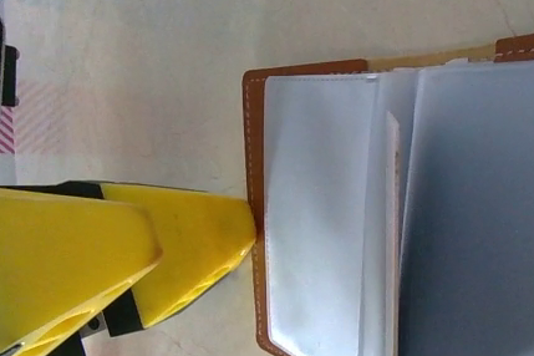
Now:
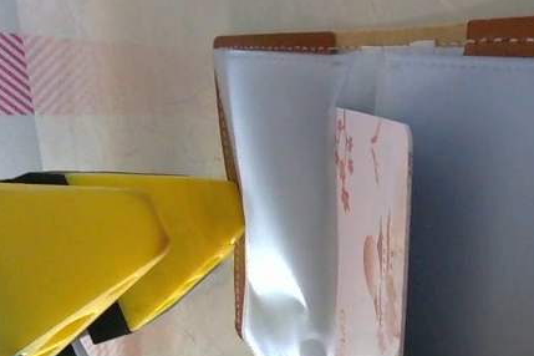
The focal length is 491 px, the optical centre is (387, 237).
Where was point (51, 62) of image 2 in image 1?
[43, 104]
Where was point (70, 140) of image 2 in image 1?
[56, 176]
